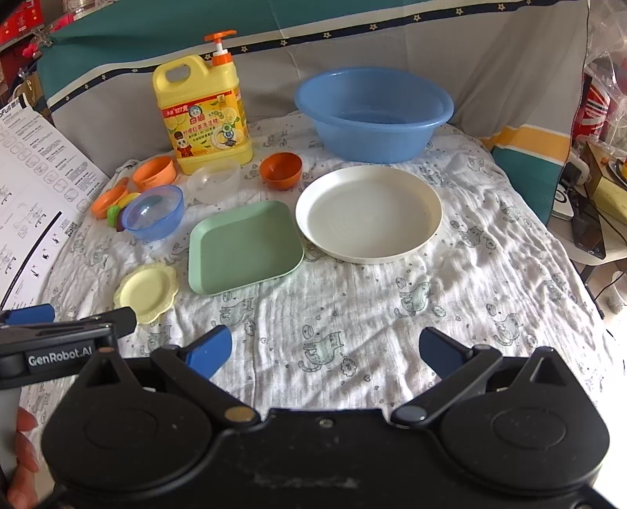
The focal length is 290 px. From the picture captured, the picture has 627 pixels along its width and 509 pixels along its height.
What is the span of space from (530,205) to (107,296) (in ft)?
2.333

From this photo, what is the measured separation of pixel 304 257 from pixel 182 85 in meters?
0.354

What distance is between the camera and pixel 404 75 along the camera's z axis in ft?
1.609

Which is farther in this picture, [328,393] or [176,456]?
[328,393]

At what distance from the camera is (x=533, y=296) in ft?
0.887

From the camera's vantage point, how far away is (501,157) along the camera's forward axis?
497mm

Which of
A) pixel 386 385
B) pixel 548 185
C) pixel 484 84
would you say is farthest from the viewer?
pixel 484 84

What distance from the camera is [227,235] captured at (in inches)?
14.93

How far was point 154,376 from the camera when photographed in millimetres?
74

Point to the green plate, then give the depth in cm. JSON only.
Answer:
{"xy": [243, 246], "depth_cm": 36.1}

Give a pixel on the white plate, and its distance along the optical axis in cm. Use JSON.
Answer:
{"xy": [368, 213], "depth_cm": 38.0}

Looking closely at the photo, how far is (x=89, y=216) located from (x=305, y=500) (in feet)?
2.209

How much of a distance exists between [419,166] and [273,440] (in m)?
0.465

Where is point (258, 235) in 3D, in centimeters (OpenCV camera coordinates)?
(-8.8, -3.0, 37.3)

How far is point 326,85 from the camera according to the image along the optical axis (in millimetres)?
506

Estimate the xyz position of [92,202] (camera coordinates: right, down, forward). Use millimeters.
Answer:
(-601, -146, 565)

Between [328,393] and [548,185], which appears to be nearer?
[328,393]

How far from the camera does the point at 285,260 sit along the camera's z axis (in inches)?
13.36

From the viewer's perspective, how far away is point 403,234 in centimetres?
35.0
